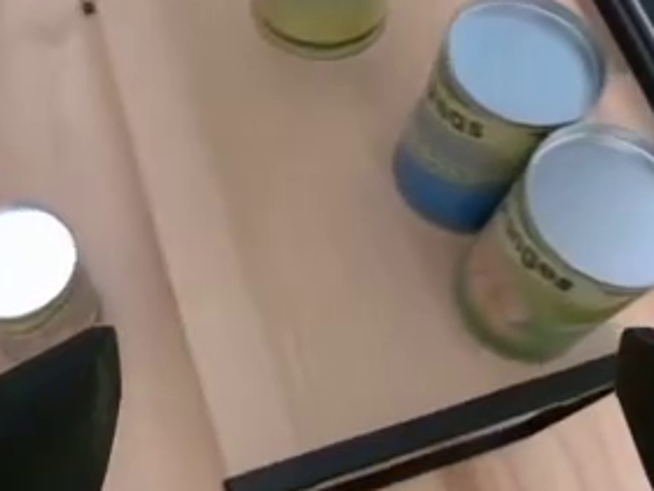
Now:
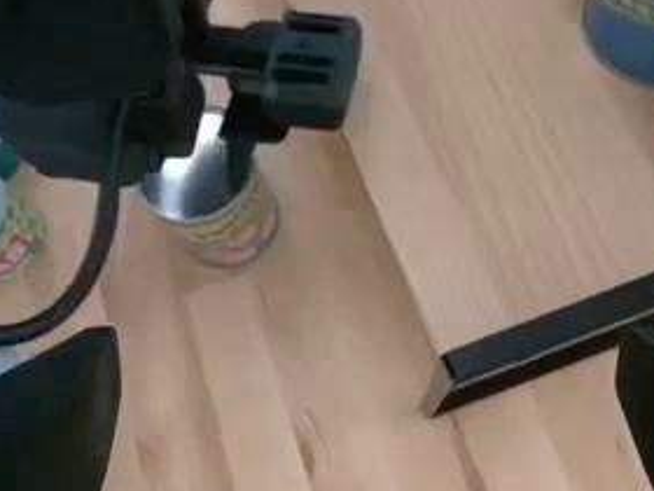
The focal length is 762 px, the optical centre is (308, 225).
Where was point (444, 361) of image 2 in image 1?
[228, 485]
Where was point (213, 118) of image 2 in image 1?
[41, 216]
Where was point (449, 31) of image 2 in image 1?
[273, 162]
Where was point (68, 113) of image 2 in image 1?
moved
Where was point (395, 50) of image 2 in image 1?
[220, 174]
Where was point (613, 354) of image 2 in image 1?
[412, 480]
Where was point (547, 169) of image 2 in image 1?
[347, 300]
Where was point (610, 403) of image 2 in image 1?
out of view
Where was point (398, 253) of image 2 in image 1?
[197, 370]
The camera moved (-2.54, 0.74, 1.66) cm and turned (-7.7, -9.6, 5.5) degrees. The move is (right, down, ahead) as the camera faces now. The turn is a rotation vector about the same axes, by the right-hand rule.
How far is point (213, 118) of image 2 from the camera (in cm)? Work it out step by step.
Same point in image 1: (41, 216)
Lens distortion: small
With the camera's turn undone = (41, 216) rotated by (7.7, 9.6, -5.5) degrees = (172, 134)
Disparity in x = 172 - 213 = -41 px
Pixels from centre = 172 - 308 = -136 px
Depth = (focal length * move right - pixels from centre * move ahead) / disparity = (762 * (-2.54) - (-136) * 1.66) / (-41) = (-1935.48 - (-225.76)) / (-41) = -1709.72 / (-41) = 41.7 cm
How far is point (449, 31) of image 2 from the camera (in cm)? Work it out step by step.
Same point in image 1: (273, 162)
Lens distortion: small
With the camera's turn undone = (273, 162) rotated by (7.7, 9.6, -5.5) degrees = (391, 54)
Disparity in x = 391 - 449 = -58 px
Pixels from centre = 391 - 308 = 83 px
Depth = (focal length * move right - pixels from centre * move ahead) / disparity = (762 * (-2.54) - 83 * 1.66) / (-58) = (-1935.48 - 137.78) / (-58) = -2073.26 / (-58) = 35.7 cm
